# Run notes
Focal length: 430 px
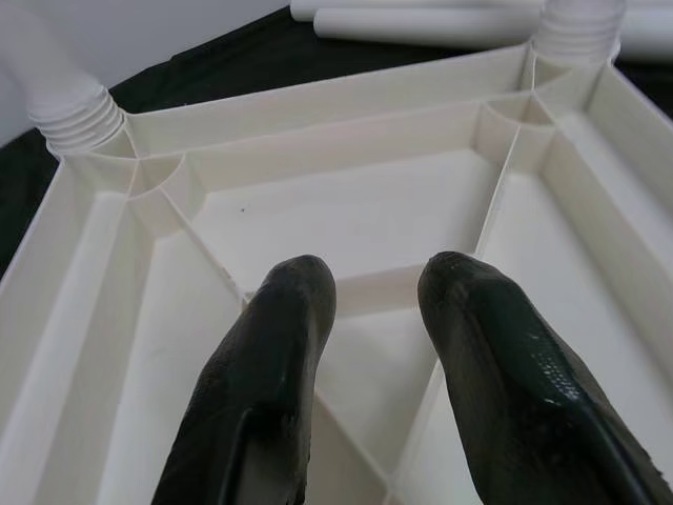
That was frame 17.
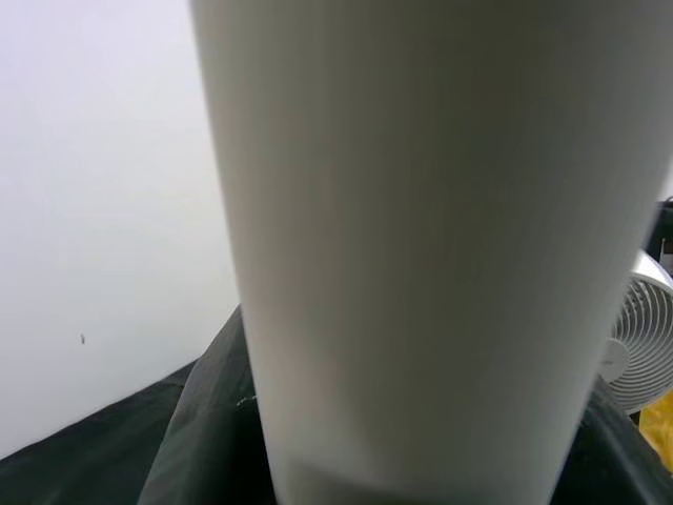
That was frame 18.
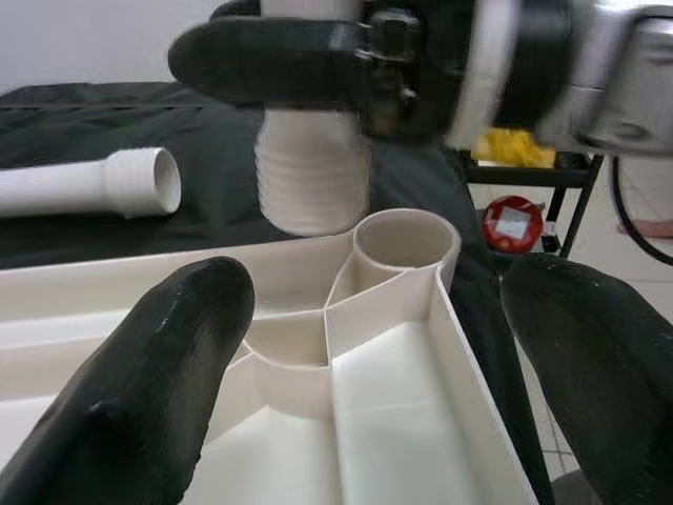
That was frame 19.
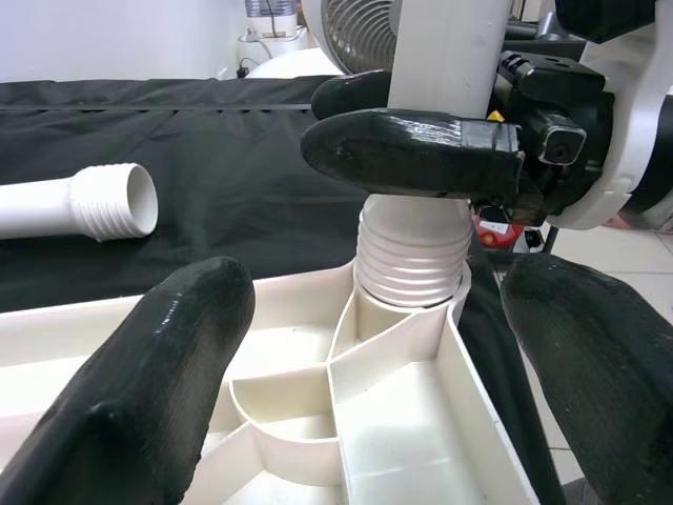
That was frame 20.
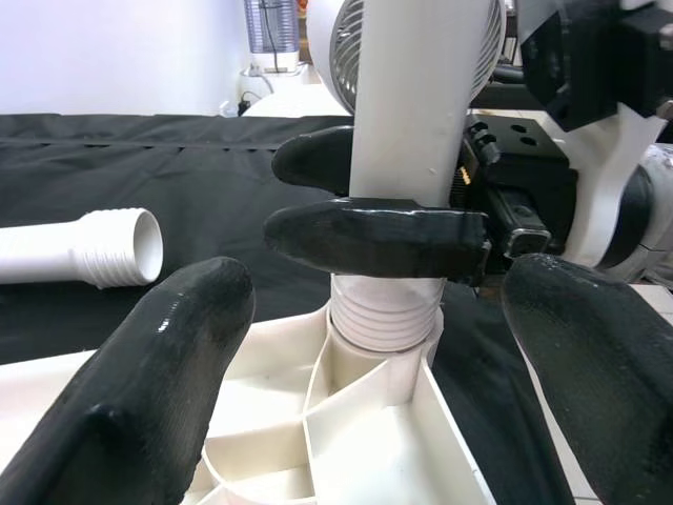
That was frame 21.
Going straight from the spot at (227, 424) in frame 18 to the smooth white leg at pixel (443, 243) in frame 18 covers 0.043 m.
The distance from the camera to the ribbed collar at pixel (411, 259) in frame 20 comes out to 0.180 m.
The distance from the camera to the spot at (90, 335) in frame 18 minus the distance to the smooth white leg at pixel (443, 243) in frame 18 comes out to 0.489 m.
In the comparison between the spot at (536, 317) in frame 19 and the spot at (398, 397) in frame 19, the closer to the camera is the spot at (536, 317) in frame 19.
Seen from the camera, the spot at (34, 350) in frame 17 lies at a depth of 0.163 m.
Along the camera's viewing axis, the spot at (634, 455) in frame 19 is 0.062 m out.
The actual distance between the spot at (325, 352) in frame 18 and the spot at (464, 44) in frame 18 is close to 0.040 m.
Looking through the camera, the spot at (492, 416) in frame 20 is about 0.154 m away.
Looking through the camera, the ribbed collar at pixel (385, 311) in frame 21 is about 0.175 m away.
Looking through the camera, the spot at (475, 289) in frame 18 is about 0.050 m away.
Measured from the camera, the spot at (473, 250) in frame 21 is 0.133 m away.
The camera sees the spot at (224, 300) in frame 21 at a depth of 0.083 m.
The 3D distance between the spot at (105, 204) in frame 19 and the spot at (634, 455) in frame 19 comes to 0.327 m.
